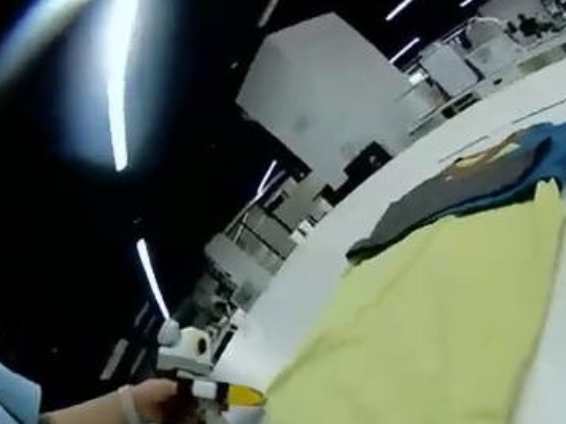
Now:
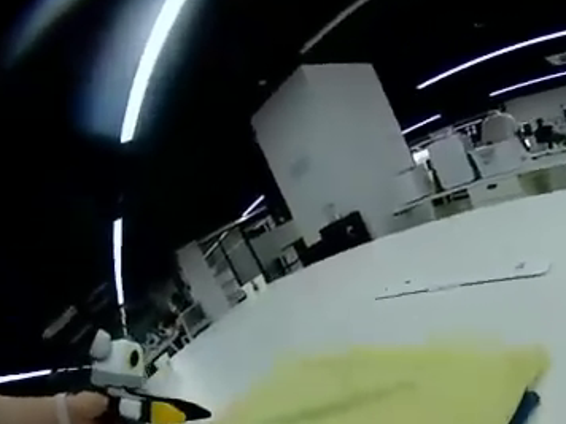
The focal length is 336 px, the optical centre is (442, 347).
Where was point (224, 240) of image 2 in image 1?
[248, 220]
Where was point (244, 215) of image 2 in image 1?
[259, 190]
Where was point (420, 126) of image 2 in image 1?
[405, 51]
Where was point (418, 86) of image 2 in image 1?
[388, 17]
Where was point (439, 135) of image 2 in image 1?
[429, 51]
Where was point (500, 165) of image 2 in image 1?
[498, 61]
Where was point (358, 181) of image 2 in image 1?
[365, 116]
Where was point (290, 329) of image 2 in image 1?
[367, 218]
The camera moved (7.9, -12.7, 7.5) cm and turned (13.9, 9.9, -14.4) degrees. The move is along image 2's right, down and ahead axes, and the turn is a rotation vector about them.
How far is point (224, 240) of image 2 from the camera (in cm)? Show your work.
Same point in image 1: (248, 220)
Lens distortion: too large to triangulate
Depth ≈ 493.7 cm
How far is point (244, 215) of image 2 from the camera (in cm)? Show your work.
Same point in image 1: (259, 190)
Lens distortion: too large to triangulate
Depth ≈ 480.0 cm
